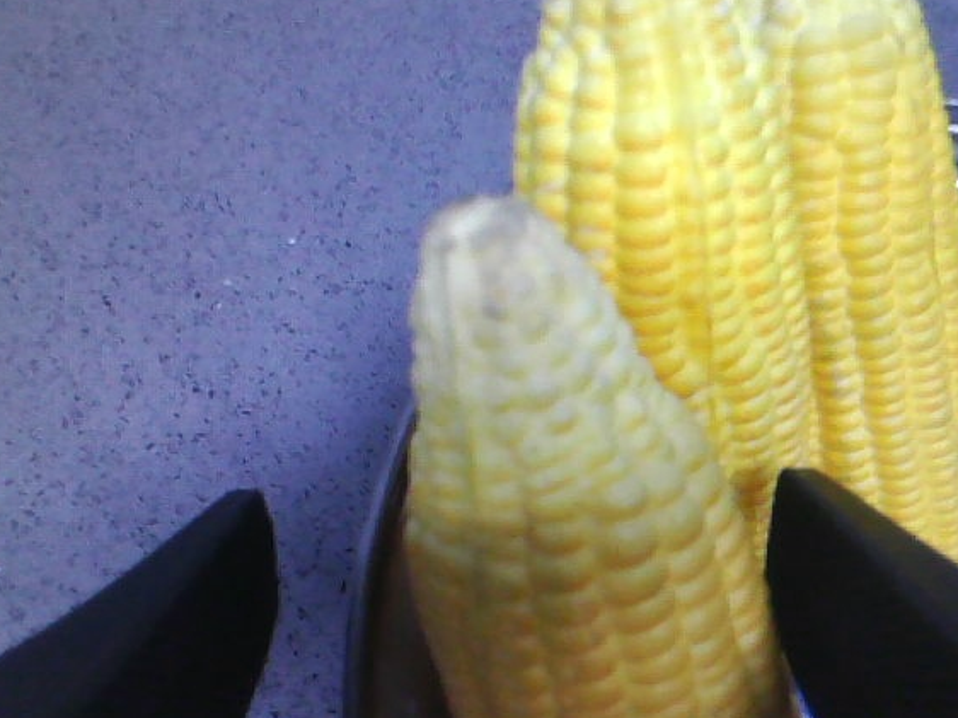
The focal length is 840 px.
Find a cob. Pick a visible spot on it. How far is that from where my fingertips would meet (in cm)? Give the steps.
Where the fingertips would meet: pixel (518, 531), depth: about 12.0 cm
Cob: pixel (588, 584), depth: about 9.1 cm
Forward = object depth - fingertip depth = 9.1 - 12.0 = -2.9 cm
Right of the fingertips: about 0.8 cm
Down from the fingertips: about -0.2 cm
Straight-line distance = sqrt(forward^2 + right^2 + down^2) = sqrt((-2.9)^2 + 0.8^2 + (-0.2)^2) = 3.0 cm
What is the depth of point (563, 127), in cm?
11.5
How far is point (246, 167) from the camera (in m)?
0.34
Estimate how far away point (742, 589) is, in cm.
10.0
